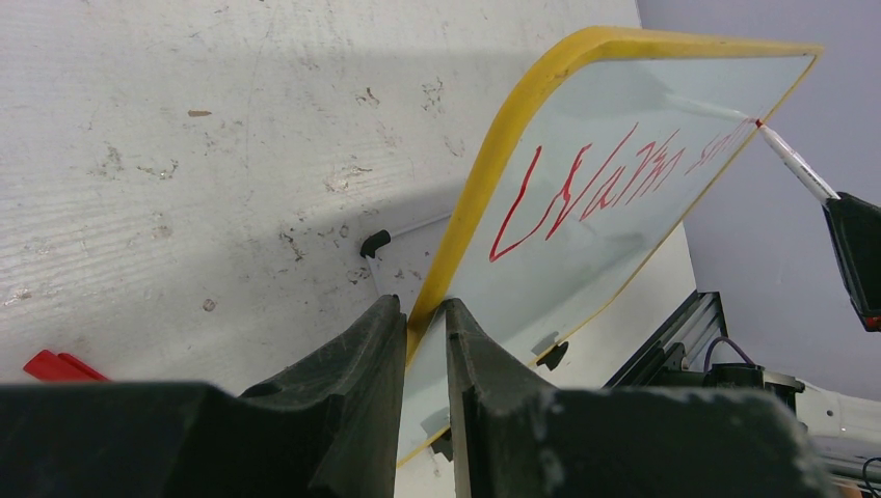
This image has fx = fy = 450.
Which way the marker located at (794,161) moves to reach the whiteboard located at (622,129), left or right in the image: left.
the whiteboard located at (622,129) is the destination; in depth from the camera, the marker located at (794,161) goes closer
